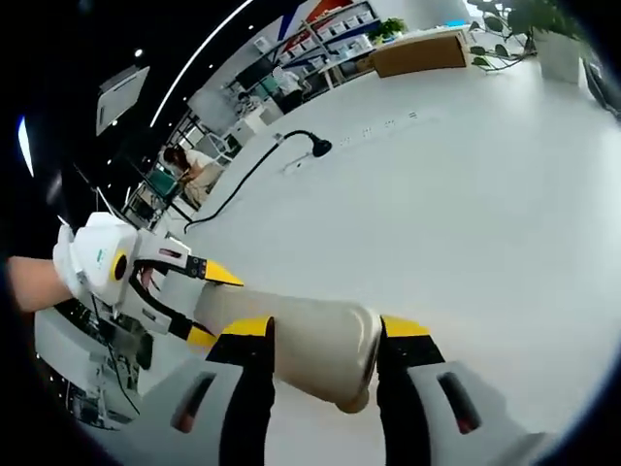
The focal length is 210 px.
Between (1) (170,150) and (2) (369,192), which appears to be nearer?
(2) (369,192)

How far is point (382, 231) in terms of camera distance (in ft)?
0.607

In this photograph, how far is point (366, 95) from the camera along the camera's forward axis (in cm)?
45.8

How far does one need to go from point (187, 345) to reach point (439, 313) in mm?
344

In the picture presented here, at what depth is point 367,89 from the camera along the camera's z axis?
48.9 centimetres

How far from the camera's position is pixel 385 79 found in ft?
1.612

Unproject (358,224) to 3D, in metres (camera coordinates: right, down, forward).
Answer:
(0.038, -0.001, 0.207)

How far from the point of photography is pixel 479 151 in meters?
0.168

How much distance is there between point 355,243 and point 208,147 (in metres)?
2.744

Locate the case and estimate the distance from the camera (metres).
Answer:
(306, 335), 0.101 metres

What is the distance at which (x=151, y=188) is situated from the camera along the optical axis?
1328 millimetres

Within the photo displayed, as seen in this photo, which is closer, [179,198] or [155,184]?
[155,184]

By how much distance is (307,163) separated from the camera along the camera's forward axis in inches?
14.24

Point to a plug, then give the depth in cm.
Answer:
(318, 148), 33.8 cm

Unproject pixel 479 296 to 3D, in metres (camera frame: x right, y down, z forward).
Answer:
(0.109, 0.049, 0.104)

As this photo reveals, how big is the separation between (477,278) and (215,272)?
241 millimetres

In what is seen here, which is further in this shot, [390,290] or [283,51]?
[283,51]

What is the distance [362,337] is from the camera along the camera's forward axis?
3.36 inches

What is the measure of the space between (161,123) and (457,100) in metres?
6.449
